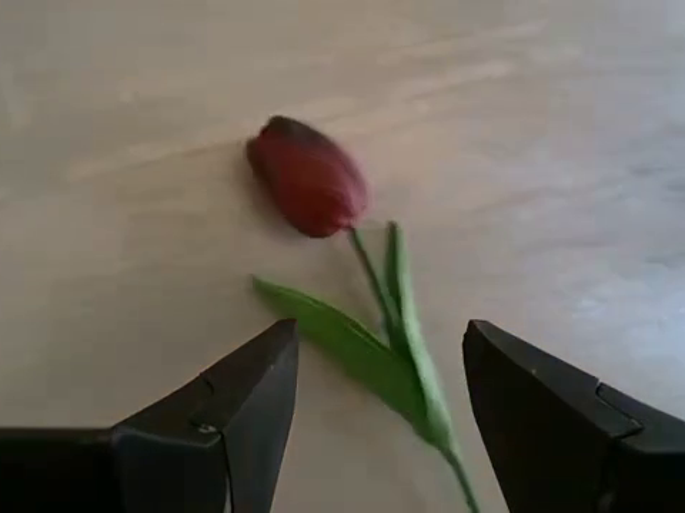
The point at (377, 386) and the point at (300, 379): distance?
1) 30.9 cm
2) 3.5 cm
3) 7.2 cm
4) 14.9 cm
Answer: 2
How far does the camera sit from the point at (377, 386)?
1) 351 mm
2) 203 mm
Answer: 2
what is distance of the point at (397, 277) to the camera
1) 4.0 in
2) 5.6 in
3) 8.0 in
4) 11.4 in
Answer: 3
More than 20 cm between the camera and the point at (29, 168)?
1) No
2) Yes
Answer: 1
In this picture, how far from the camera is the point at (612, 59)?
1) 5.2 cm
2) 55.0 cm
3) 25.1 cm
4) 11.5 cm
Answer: 3
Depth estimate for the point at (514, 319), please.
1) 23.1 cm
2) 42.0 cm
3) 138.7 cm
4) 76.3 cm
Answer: 1
